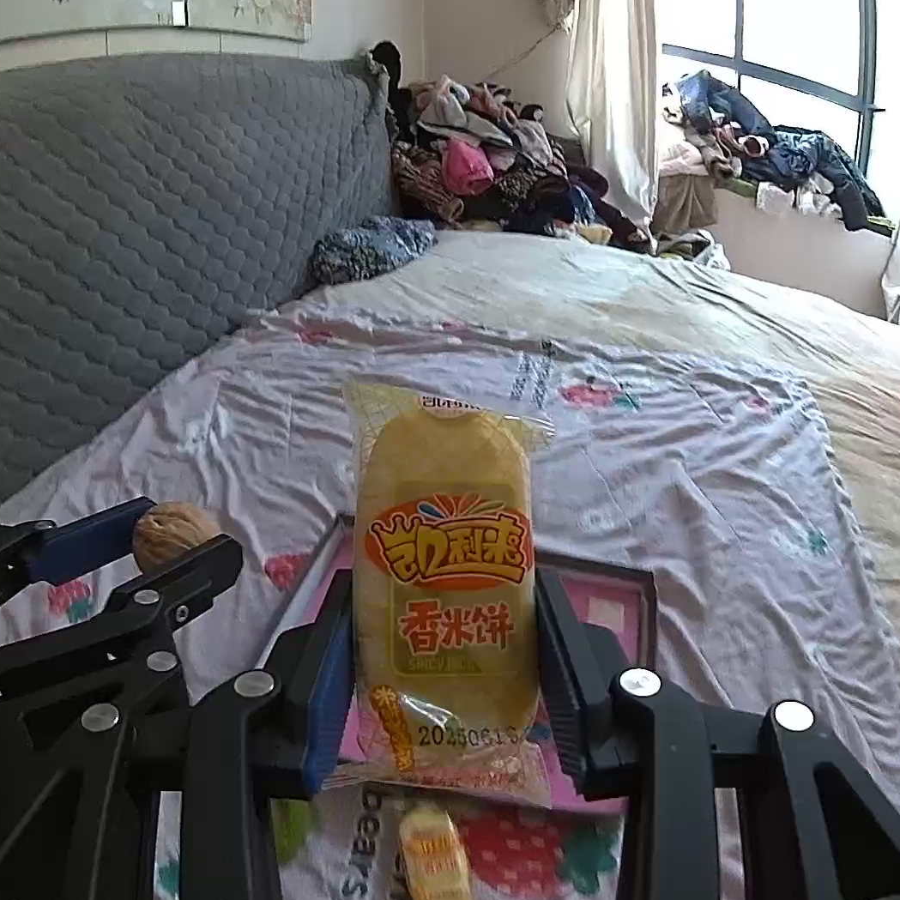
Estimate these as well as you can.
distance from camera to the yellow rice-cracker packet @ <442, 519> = 11.1 cm
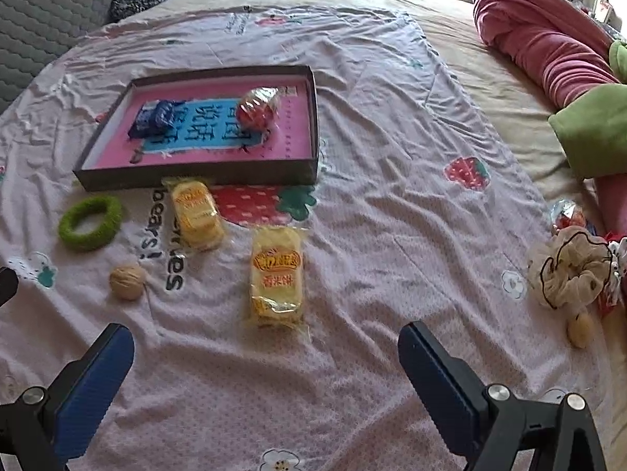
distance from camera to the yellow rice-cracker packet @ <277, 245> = 25.5 cm
